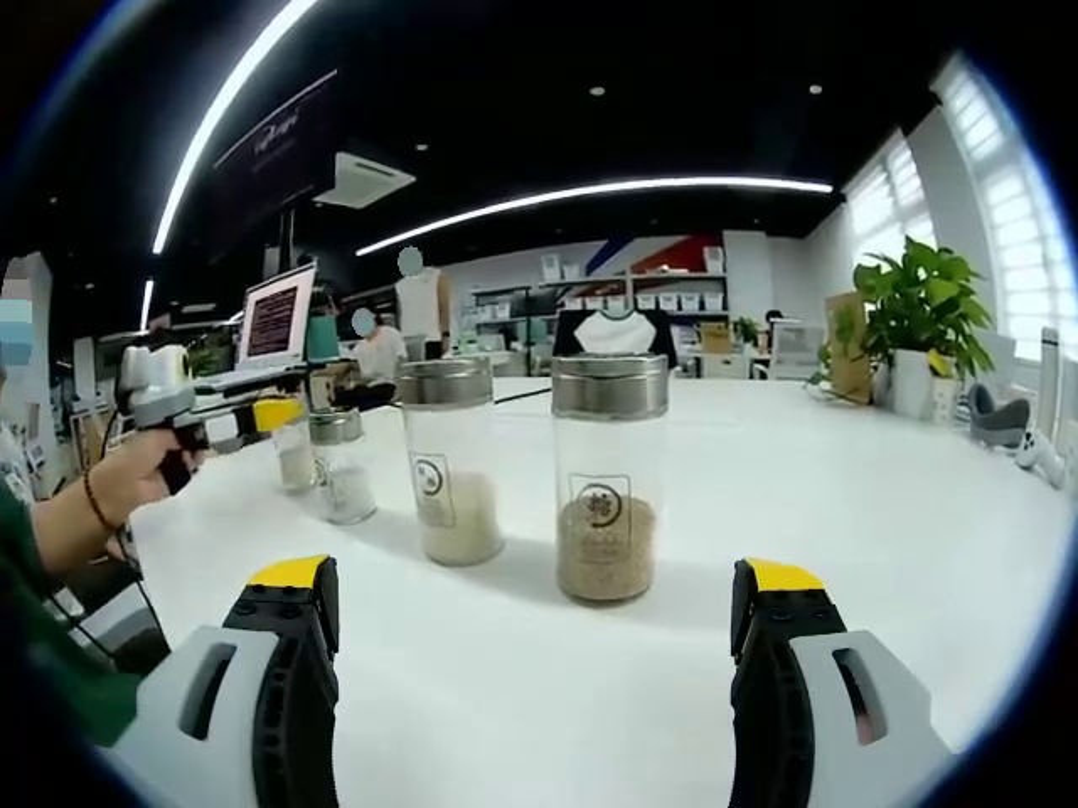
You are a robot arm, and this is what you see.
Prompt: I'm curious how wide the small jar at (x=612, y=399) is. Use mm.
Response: 45 millimetres.

